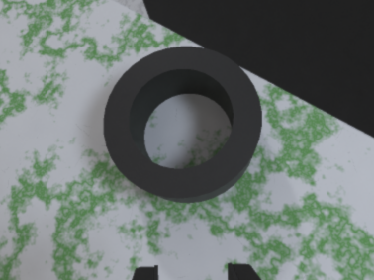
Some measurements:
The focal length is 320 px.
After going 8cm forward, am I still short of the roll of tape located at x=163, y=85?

Yes.

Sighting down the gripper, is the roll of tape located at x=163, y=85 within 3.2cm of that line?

No.

